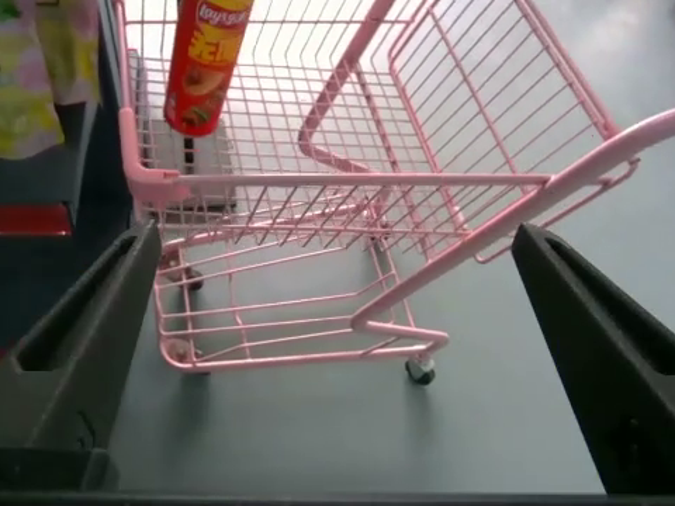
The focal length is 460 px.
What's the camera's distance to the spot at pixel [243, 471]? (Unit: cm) About 96.9 centimeters from the camera.
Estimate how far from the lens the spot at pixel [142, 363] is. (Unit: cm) I'd estimate 100.1 centimeters.
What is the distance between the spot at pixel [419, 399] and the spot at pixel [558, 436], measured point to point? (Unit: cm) Close to 37.7 centimeters.
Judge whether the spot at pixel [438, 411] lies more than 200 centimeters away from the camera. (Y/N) N
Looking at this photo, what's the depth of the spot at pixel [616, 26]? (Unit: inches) Estimated at 88.8 inches.
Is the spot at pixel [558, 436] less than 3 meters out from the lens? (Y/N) Y
